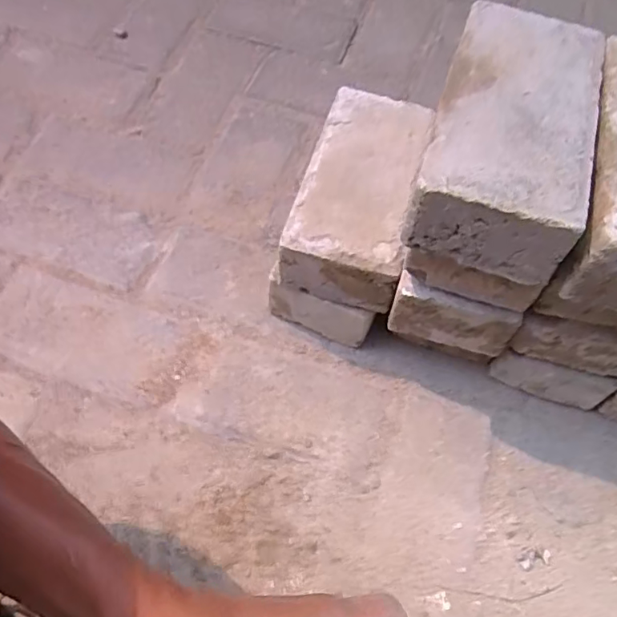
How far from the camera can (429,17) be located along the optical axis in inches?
30.83

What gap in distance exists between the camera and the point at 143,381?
53.1 centimetres

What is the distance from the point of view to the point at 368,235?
45.8 cm

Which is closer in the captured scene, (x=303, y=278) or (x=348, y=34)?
(x=303, y=278)

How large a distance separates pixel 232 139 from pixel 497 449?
47.6 cm

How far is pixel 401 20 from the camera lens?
2.515 feet

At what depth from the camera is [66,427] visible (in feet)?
1.694

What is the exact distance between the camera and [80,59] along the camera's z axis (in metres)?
0.721

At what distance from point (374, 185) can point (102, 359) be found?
0.311 metres

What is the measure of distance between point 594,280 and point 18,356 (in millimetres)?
512

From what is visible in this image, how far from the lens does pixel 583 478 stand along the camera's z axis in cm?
48.6

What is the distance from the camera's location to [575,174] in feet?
1.089

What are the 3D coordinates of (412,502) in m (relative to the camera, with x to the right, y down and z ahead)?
(0.095, 0.177, 0.478)

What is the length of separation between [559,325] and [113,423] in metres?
0.412

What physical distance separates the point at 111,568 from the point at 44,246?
17.12 inches

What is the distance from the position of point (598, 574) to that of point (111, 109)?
2.388ft

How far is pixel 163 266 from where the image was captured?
0.592m

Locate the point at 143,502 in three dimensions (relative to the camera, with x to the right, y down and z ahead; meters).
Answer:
(-0.150, 0.177, 0.490)

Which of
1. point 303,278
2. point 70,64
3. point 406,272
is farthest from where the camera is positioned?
point 70,64

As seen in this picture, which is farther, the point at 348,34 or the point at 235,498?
the point at 348,34

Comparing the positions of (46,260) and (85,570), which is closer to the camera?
(85,570)

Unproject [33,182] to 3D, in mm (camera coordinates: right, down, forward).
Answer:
(-314, -143, 645)

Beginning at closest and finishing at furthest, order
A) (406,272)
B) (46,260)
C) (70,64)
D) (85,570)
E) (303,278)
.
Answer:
(85,570) → (406,272) → (303,278) → (46,260) → (70,64)
